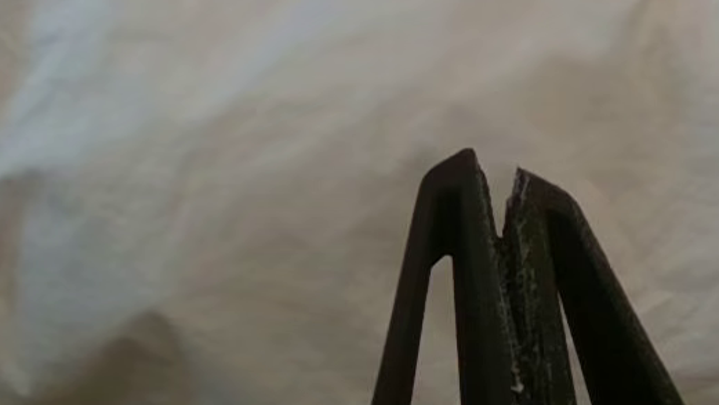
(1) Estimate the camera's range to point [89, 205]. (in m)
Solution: 0.38 m.
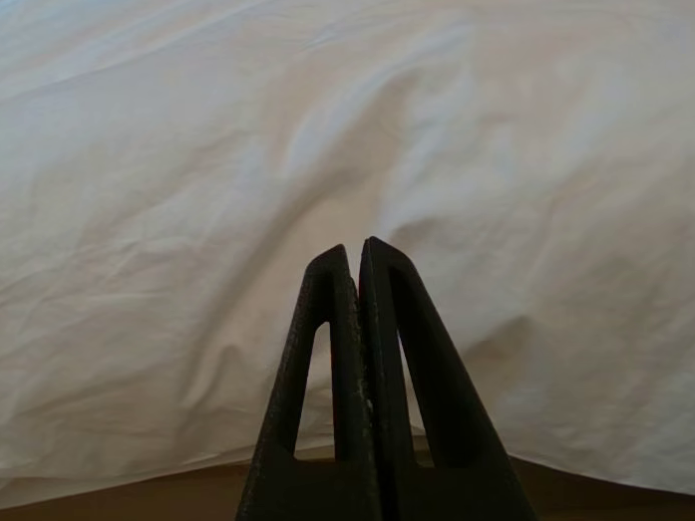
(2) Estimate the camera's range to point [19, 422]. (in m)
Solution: 0.39 m.
